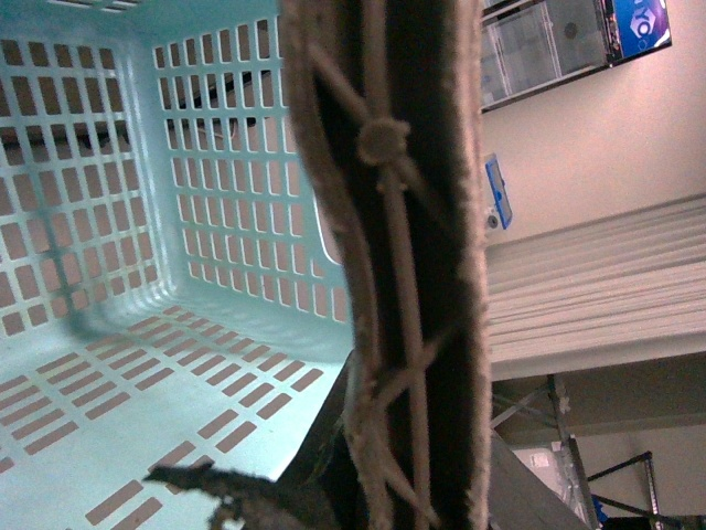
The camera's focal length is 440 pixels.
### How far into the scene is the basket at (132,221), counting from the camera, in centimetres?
I'd estimate 33.4 cm.

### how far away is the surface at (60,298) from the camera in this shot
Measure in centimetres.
Depth: 30.5 cm.

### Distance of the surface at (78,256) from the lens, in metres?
The camera is 0.307 m from the surface at (78,256).

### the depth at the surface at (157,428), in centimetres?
It's about 24.8 cm away.

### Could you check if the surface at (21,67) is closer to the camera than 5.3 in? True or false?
false

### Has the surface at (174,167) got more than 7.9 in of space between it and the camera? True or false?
true

